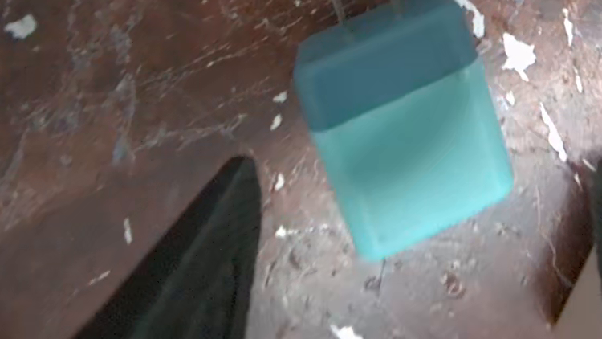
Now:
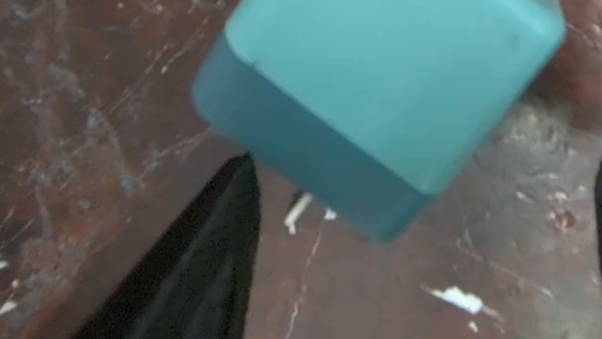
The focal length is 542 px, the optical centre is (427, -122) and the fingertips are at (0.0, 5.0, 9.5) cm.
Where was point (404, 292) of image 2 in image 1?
[309, 323]
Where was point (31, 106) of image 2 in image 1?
[73, 54]
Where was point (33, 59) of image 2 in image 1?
[102, 15]
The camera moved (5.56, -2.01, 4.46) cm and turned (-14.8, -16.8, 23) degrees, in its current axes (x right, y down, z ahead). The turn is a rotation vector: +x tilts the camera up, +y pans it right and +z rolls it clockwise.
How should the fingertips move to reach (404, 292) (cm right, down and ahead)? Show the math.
Same point in image 1: (309, 323)
Lens distortion: small
Corrected for the turn = (309, 323) rotated by (14.8, 16.8, -23) degrees = (605, 115)
Parallax in x = 605 − 404 = 201 px
Pixels from centre = 605 − 427 = 178 px
Depth = (focal length × move right − pixels from centre × move ahead) / parallax = (542 × 5.56 − 178 × 4.46) / 201 = (3013.52 − 793.88) / 201 = 2219.64 / 201 = 11.0 cm
Right of the camera ≈ -0.5 cm
Down from the camera ≈ 7.9 cm
Offset = (right, down, depth) − fingertips = (-0.5, 7.9, 11.0) − (0.0, 5.0, 9.5) = (-0.5, 2.9, 1.5) cm
If I closed now, would that point be between the fingertips? no
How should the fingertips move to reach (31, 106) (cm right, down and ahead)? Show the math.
Same point in image 1: (73, 54)
Lens distortion: small
Corrected for the turn = (73, 54) rotated by (14.8, 16.8, -23) degrees = (332, -27)
Parallax in x = 332 − 31 = 301 px
Pixels from centre = 332 − 427 = -95 px
Depth = (focal length × move right − pixels from centre × move ahead) / parallax = (542 × 5.56 − (-95) × 4.46) / 301 = (3013.52 − (-423.7)) / 301 = 3437.22 / 301 = 11.4 cm
Right of the camera ≈ -8.3 cm
Down from the camera ≈ 4.5 cm
Offset = (right, down, depth) − fingertips = (-8.3, 4.5, 11.4) − (0.0, 5.0, 9.5) = (-8.3, -0.5, 1.9) cm
If I closed now, would that point be between the fingertips? no
